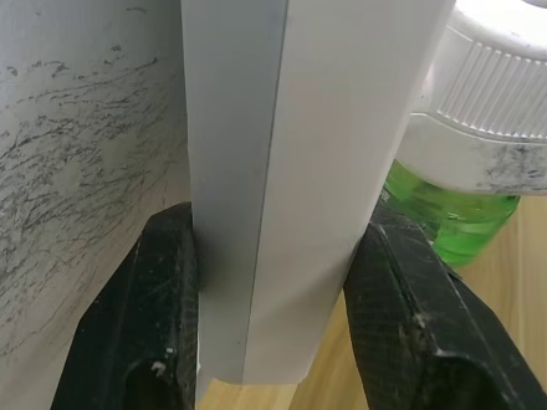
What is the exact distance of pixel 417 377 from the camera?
0.064m

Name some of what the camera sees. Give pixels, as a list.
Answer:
- heater (527,67)

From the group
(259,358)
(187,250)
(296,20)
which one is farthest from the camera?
(259,358)

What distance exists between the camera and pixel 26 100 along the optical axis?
6.6 centimetres

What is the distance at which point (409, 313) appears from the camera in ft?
0.214

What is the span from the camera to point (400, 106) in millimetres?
63

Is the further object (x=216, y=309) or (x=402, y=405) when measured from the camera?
(x=216, y=309)

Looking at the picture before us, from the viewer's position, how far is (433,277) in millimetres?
70

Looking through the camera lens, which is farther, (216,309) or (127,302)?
(216,309)

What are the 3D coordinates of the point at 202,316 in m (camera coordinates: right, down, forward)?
(-0.014, 0.022, 0.095)

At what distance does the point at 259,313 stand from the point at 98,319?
0.033 metres

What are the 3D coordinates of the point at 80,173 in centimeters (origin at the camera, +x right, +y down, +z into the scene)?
(-3.3, -0.5, 8.1)

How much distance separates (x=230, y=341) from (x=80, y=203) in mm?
41

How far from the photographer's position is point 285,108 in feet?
0.200

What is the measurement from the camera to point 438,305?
66 mm

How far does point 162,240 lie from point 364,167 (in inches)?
1.33

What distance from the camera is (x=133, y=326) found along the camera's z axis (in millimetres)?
65
